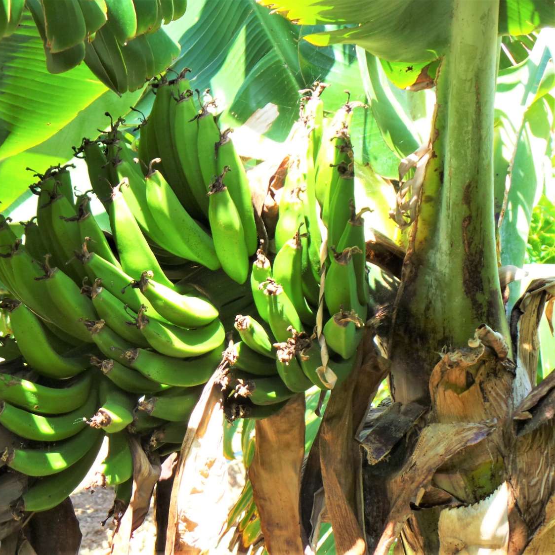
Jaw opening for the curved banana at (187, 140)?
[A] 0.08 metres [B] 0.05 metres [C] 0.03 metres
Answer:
C
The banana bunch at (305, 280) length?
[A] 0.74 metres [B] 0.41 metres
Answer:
B
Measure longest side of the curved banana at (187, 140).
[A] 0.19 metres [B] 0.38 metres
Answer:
A
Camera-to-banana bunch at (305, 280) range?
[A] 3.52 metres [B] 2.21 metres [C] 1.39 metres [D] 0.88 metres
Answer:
C
